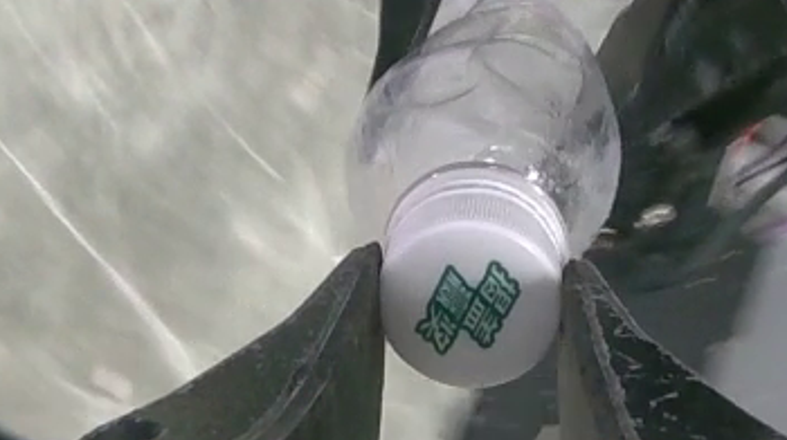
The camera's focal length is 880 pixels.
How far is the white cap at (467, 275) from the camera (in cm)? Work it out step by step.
Physical size ≈ 2.7 cm
Edge pixels: (384, 265), (558, 287)
Apparent size = √((558 − 384)² + (287 − 265)²) = 175 px
Distance from the camera = focal length × physical size ÷ apparent size = 880 × 2.7 ÷ 175 = 13.6 cm
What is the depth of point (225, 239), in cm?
37.0
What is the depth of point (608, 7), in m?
0.500
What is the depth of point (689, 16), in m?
0.173
